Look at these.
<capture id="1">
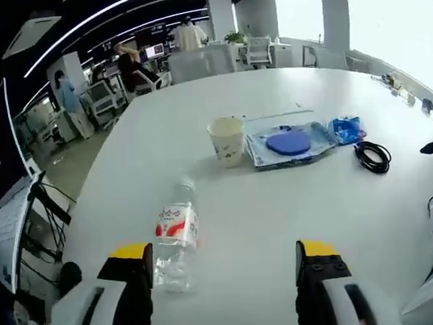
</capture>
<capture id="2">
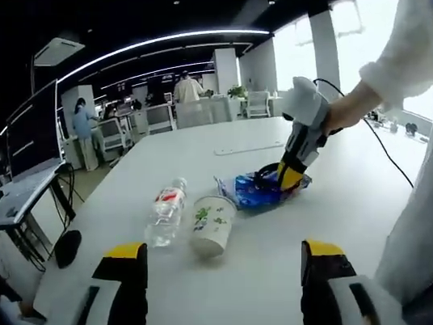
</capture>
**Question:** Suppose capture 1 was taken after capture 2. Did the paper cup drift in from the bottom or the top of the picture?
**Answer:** The bottom

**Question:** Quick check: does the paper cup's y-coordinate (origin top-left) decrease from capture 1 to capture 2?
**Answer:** No

